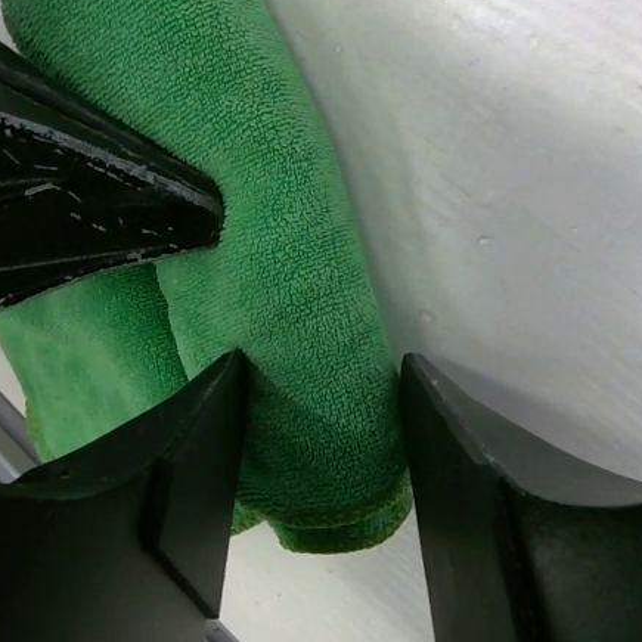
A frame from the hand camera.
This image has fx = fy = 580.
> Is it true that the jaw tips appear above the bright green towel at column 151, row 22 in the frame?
no
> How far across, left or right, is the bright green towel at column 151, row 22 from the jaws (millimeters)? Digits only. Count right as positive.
-38
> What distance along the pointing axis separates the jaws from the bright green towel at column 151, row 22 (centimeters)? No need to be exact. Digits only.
5
